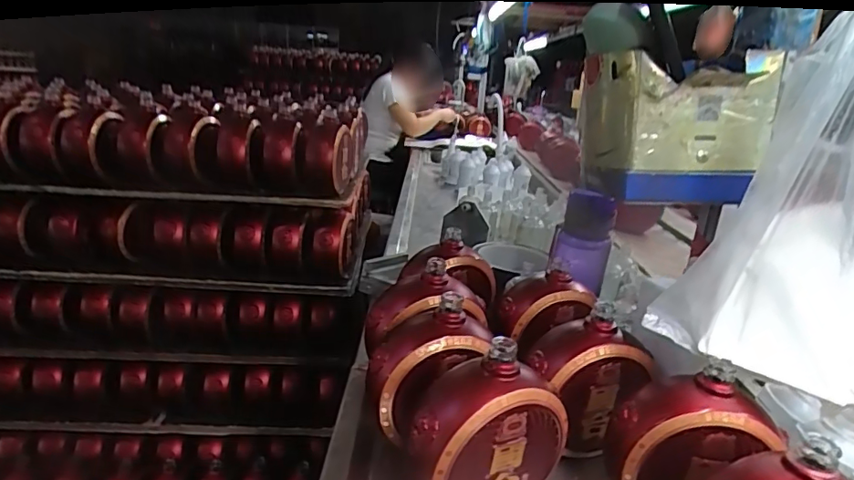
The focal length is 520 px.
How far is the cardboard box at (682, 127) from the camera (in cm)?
52.0
